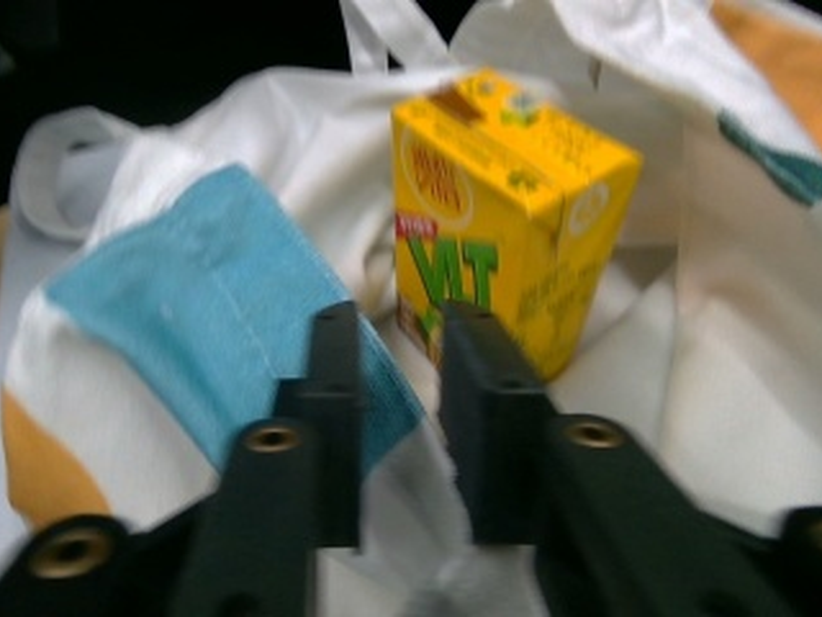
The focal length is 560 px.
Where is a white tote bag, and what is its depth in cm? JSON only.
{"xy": [738, 358], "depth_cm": 18.3}
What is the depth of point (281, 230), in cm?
16.7
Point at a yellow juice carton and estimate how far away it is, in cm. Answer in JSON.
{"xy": [515, 178], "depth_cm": 14.4}
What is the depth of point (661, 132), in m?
0.203
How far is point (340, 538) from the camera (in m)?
0.079
